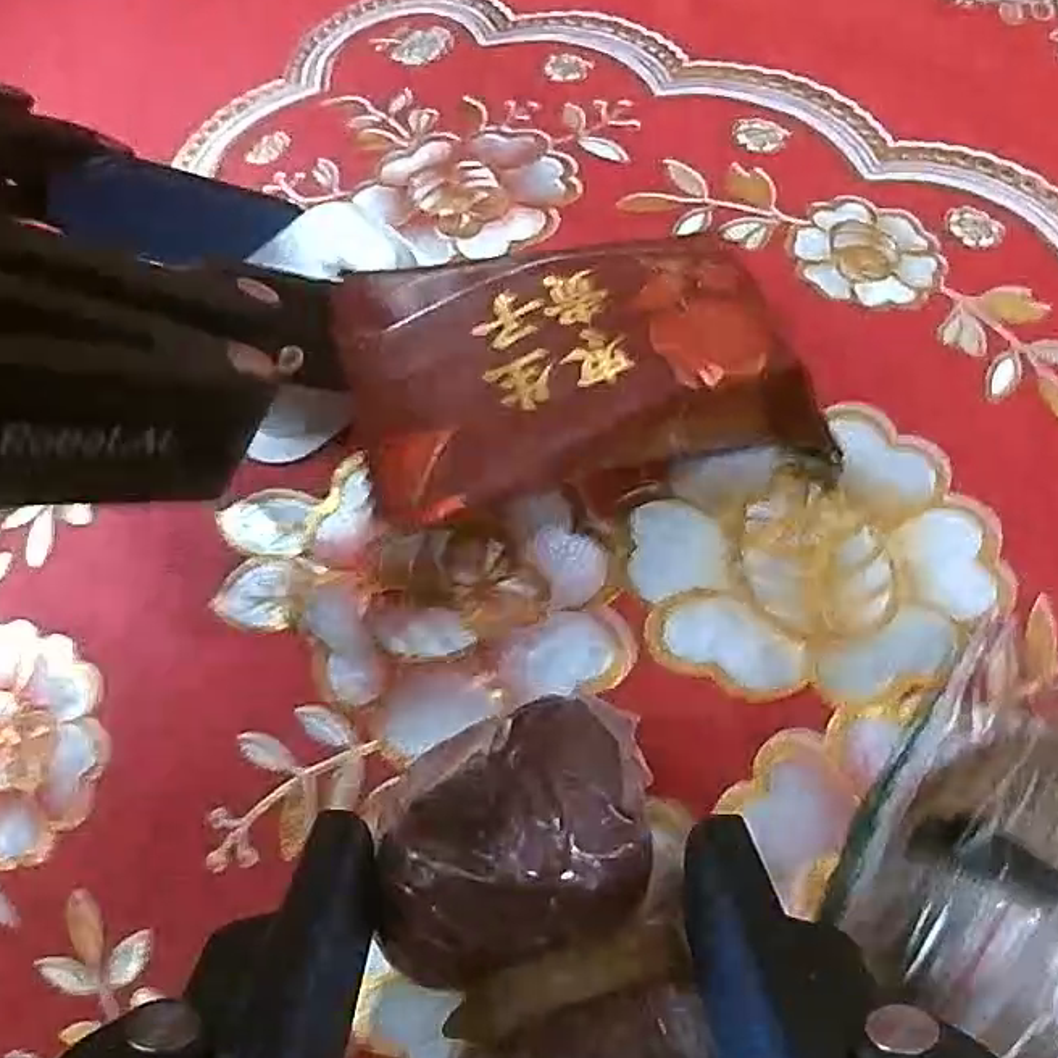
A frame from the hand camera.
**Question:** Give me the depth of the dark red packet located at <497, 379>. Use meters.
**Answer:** 0.150

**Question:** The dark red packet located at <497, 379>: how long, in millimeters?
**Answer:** 68

